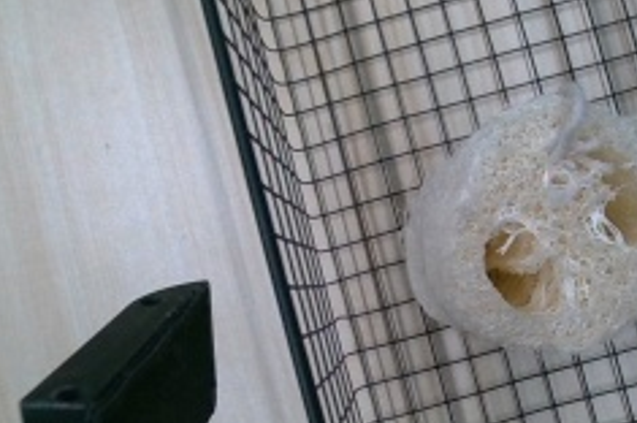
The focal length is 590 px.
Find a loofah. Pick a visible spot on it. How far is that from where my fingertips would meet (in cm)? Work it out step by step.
Where the fingertips would meet: at (425, 305), depth ~ 11.2 cm
Loofah: at (548, 237), depth ~ 14.0 cm
Ahead = object depth - fingertip depth = 14.0 - 11.2 = 2.8 cm
Right of the fingertips ~ 3.2 cm
Down from the fingertips ~ -1.4 cm
Total distance = sqrt(ahead**2 + right**2 + down**2) = sqrt(2.8**2 + 3.2**2 + (-1.4)**2) = 4.5 cm
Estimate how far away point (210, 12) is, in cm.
14.5
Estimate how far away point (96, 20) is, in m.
0.231
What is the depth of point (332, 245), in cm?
22.4
